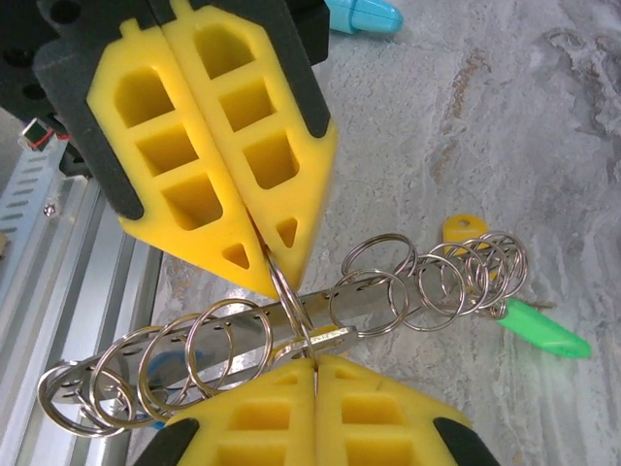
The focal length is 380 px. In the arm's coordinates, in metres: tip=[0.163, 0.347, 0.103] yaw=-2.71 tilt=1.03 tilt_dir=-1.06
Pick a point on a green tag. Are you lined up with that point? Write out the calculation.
Green tag: at (543, 332)
Where the gripper would land, going straight down: (343, 421)
Offset right in the picture ≈ 0.084 m
Offset up in the picture ≈ 0.026 m
Picture right, in the arm's axes = (cos(yaw), sin(yaw)) = (cos(-2.71), sin(-2.71)) = (-0.908, -0.418)
Picture up, in the arm's axes = (-sin(yaw), cos(yaw)) = (0.418, -0.908)
Move = offset right * picture right + offset up * picture up = 0.084 * (-0.908, -0.418) + 0.026 * (0.418, -0.908) = (-0.065, -0.059) m
Goal = tip + move = (0.163, 0.347) + (-0.065, -0.059) = (0.098, 0.288) m
Distance to move = sqrt((-0.065)^2 + (-0.059)^2) = 0.088 m
Lined up (within 0.02 m)? 0.088 >= 0.02, so no
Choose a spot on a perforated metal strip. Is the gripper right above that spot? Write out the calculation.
Perforated metal strip: at (365, 302)
Where the gripper would land, going straight down: (343, 421)
Offset right in the picture ≈ 0.013 m
Offset up in the picture ≈ 0.028 m
Picture right, in the arm's axes = (cos(yaw), sin(yaw)) = (cos(-2.71), sin(-2.71)) = (-0.908, -0.418)
Picture up, in the arm's axes = (-sin(yaw), cos(yaw)) = (0.418, -0.908)
Move = offset right * picture right + offset up * picture up = 0.013 * (-0.908, -0.418) + 0.028 * (0.418, -0.908) = (0.000, -0.031) m
Goal = tip + move = (0.163, 0.347) + (0.000, -0.031) = (0.163, 0.316) m
Distance to move = sqrt(0.000^2 + (-0.031)^2) = 0.031 m
Lined up (within 0.02 m)? 0.031 >= 0.02, so no
